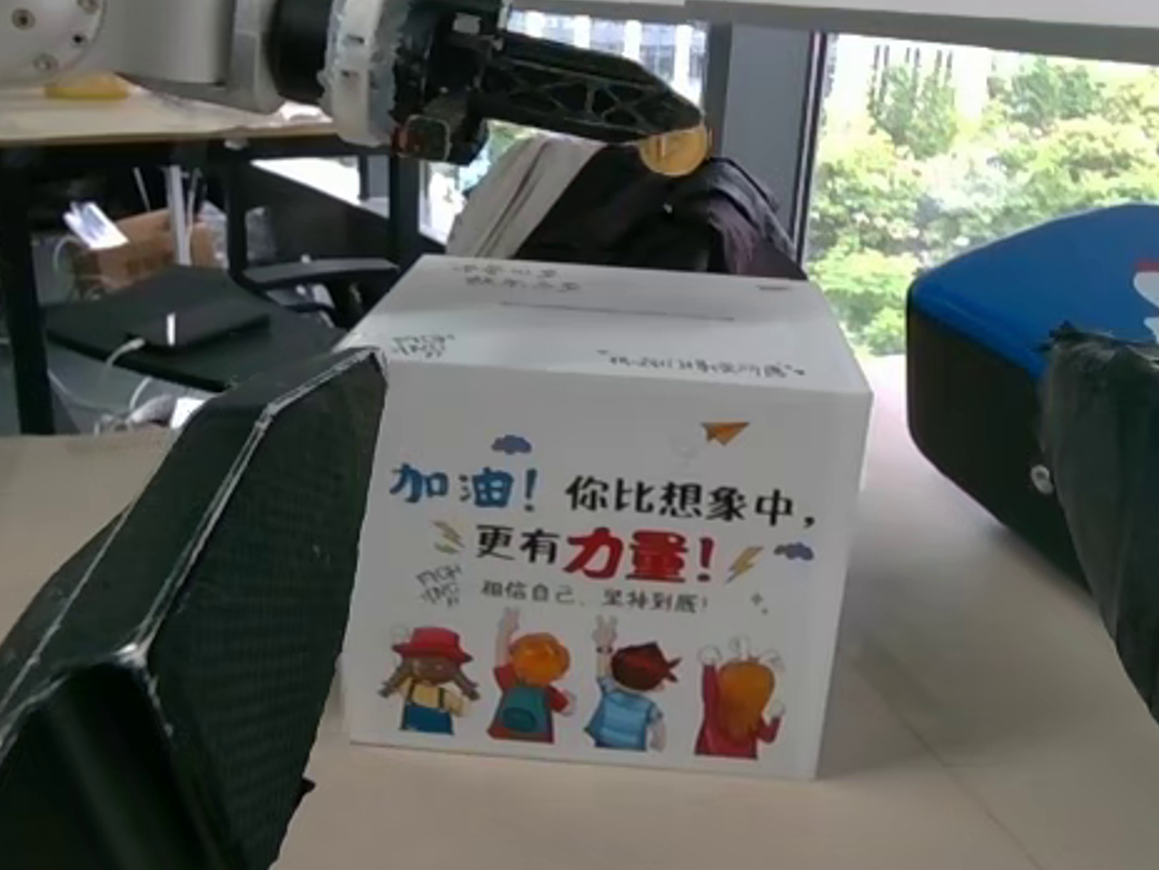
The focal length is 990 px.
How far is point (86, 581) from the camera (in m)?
0.063
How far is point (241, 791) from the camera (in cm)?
6.7
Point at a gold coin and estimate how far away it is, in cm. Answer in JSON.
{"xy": [675, 153], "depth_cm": 38.4}
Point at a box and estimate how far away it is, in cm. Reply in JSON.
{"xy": [615, 481], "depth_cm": 30.8}
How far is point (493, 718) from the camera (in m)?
0.327
